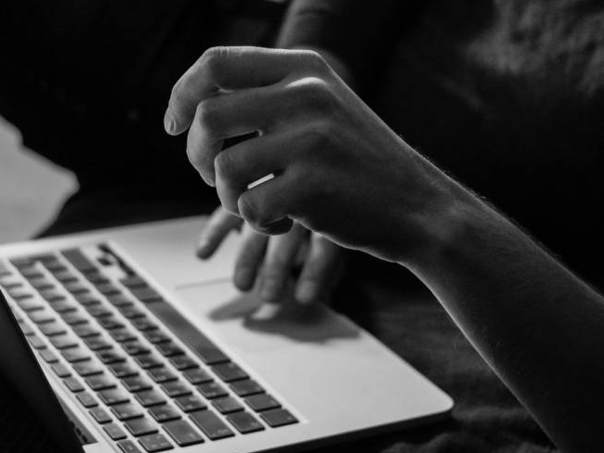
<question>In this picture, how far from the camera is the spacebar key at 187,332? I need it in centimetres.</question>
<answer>About 119.8 centimeters from the camera.</answer>
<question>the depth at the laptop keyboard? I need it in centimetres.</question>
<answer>Depth: 116.1 centimeters.</answer>
